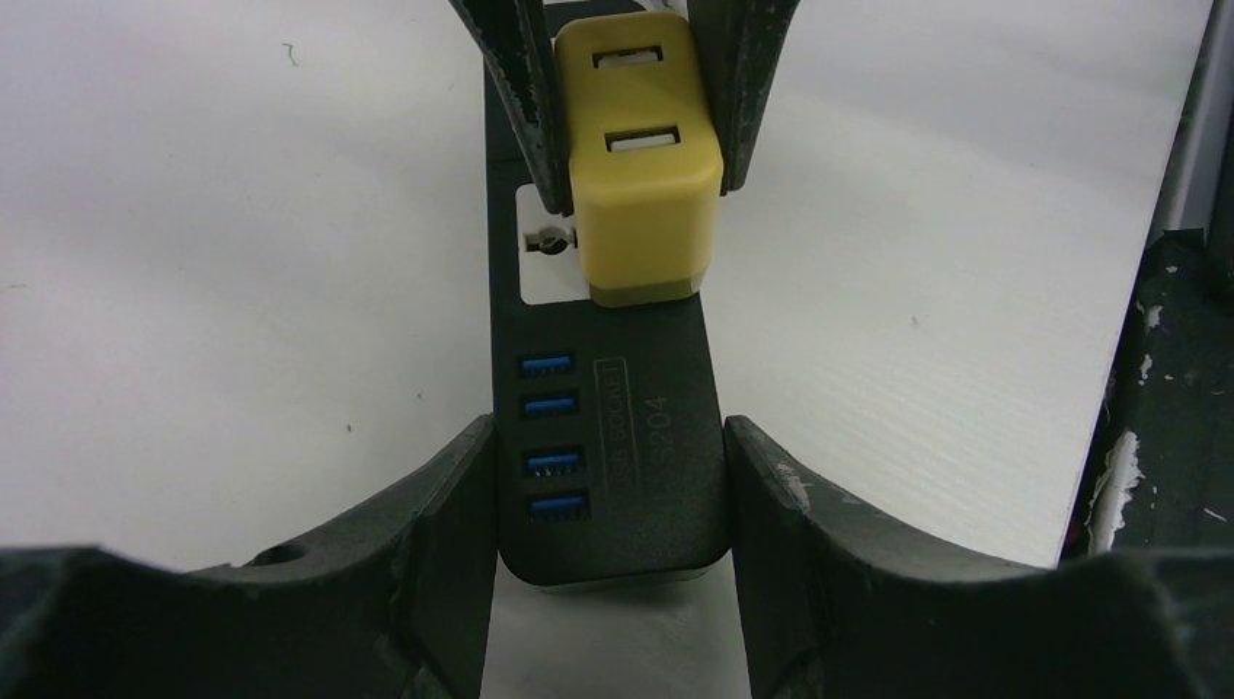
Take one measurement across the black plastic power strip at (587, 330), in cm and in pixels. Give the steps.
Actual size ≈ 4.7 cm
Edge pixels: (492, 334), (703, 326)
Size in pixels = √((703 − 492)² + (334 − 326)²) = 211 px
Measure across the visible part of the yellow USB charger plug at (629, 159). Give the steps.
Actual size ≈ 2.5 cm
Edge pixels: (569, 166), (719, 149)
Size in pixels = √((719 − 569)² + (166 − 149)²) = 151 px
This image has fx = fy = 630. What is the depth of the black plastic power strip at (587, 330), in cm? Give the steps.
Depth = focal length × actual size / size in pixels = 630 × 4.7 / 211 = 14.0 cm
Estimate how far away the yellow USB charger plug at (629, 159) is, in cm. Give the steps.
Depth = focal length × actual size / size in pixels = 630 × 2.5 / 151 = 10.4 cm
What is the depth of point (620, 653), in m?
0.143
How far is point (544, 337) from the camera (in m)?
0.142
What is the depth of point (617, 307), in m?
0.144
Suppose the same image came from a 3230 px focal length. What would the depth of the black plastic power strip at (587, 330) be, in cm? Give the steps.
Depth = focal length × actual size / size in pixels = 3230 × 4.7 / 211 = 71.9 cm
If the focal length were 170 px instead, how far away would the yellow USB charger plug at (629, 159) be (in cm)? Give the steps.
Depth = focal length × actual size / size in pixels = 170 × 2.5 / 151 = 2.8 cm
